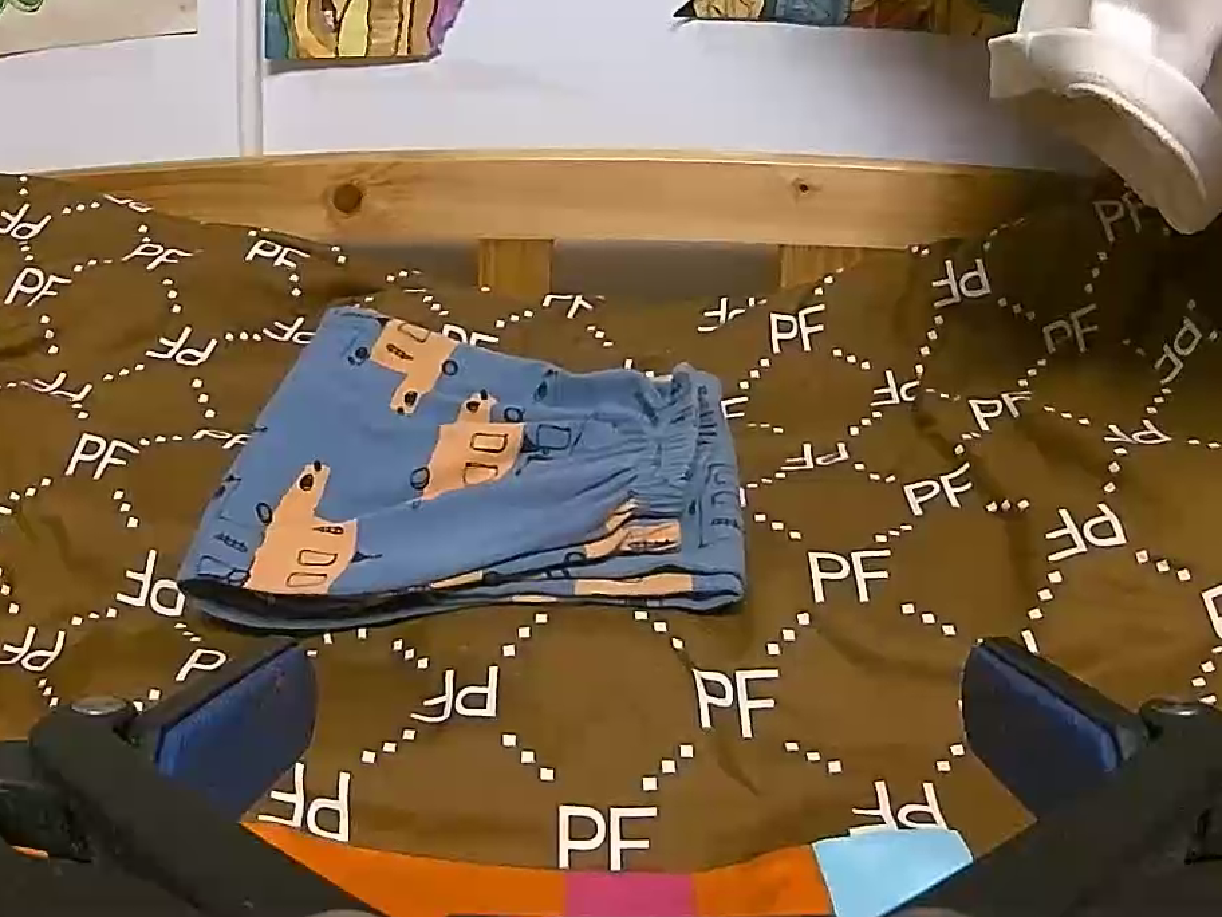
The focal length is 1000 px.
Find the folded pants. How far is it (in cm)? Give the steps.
Pixel: (481, 492)
Endpoints: (226, 475), (733, 450)
Apparent size = sqrt((733 - 226)^2 + (475 - 450)^2) = 508 px
True size: about 22.4 cm
Distance = focal length * true size / apparent size = 1000 * 22.4 / 508 = 44.1 cm
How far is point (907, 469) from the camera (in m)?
0.450
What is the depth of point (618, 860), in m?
0.305
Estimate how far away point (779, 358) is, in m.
0.548
